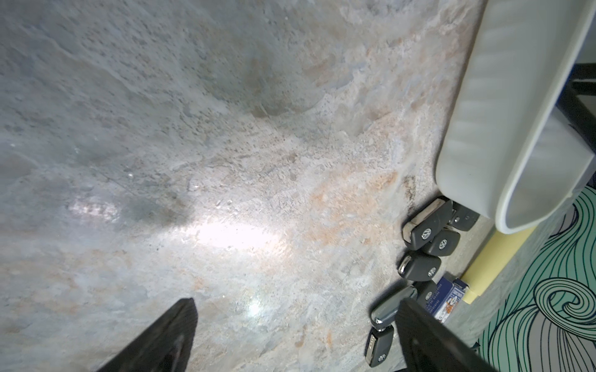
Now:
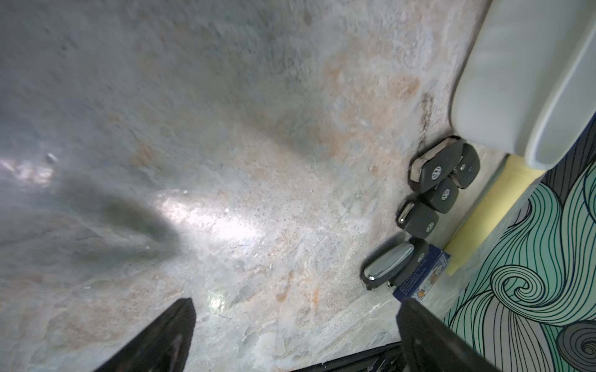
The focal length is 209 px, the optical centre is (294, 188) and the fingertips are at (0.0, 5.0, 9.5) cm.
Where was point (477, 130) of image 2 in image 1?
[459, 195]
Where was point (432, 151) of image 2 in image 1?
[421, 214]
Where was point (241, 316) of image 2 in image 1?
[268, 361]
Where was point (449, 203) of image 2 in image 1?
[451, 247]
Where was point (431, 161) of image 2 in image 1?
[419, 226]
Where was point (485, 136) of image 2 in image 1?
[466, 201]
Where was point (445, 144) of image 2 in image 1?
[435, 205]
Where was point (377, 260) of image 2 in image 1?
[382, 305]
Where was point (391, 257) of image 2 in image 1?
[395, 302]
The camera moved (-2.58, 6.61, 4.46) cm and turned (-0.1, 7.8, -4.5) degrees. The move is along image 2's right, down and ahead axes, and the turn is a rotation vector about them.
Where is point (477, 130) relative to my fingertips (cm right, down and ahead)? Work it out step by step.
In image 1: (459, 195)
Lens distortion: small
With the camera's turn undone = (459, 195) rotated by (0.1, -7.8, 4.5) degrees = (416, 205)
Disparity in y = 205 - 130 = 75 px
Pixels from centre = 205 - 188 = 17 px
Depth = (focal length * move down - pixels from centre * move ahead) / disparity = (209 * 6.61 - 17 * 4.46) / 75 = (1381.49 - 75.82) / 75 = 1305.67 / 75 = 17.4 cm
Right of the camera: about 15.3 cm
Down from the camera: about -4.6 cm
From the fingertips = (right, down, depth) - fingertips = (15.3, -4.6, 17.4) - (0.0, 5.0, 9.5) = (15.3, -9.6, 7.9) cm
Between the fingers? no
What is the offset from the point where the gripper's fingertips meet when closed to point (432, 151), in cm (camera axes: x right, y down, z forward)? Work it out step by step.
In image 1: (421, 214)
Lens distortion: small
With the camera's turn undone = (421, 214) rotated by (0.1, -7.8, 4.5) degrees = (383, 220)
Disparity in y = 220 - 151 = 69 px
Pixels from centre = 220 - 188 = 32 px
Depth = (focal length * move down - pixels from centre * move ahead) / disparity = (209 * 6.61 - 32 * 4.46) / 69 = (1381.49 - 142.72) / 69 = 1238.77 / 69 = 18.0 cm
Right of the camera = (x - centre x) * depth / focal length = (432 - 294) * 18.0 / 209 = 11.9 cm
Down from the camera = (y - centre y) * depth / focal length = (151 - 188) * 18.0 / 209 = -3.2 cm
From the fingertips = (right, down, depth) - fingertips = (11.9, -3.2, 18.0) - (0.0, 5.0, 9.5) = (11.9, -8.2, 8.5) cm
Between the fingers? no
